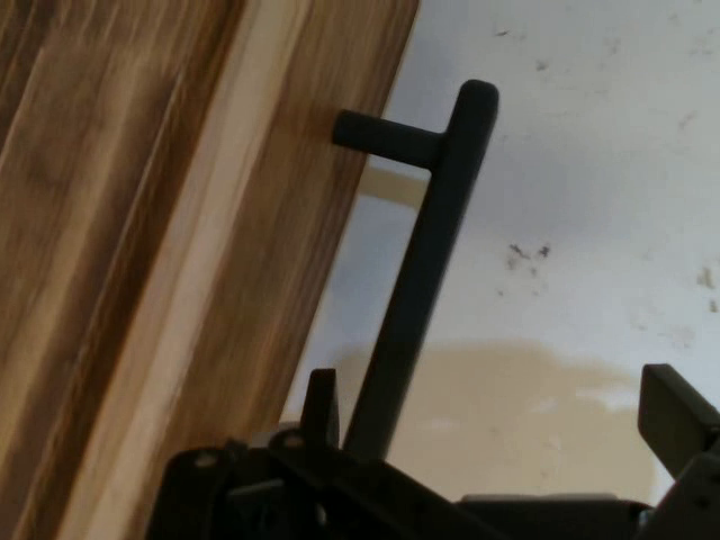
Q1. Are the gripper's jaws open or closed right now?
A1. The gripper is open, with its two fingers spread well apart.

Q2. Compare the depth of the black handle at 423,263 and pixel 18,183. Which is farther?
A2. black handle at 423,263

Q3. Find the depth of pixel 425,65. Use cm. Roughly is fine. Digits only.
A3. 32

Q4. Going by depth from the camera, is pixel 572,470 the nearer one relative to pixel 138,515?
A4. No

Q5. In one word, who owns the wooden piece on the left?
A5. Unknown

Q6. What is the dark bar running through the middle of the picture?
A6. It is a black bar handle attached to the wooden piece.

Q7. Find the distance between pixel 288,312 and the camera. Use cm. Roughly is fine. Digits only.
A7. 27

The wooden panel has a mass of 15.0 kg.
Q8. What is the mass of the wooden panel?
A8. The wooden panel has a mass of 15.0 kg.

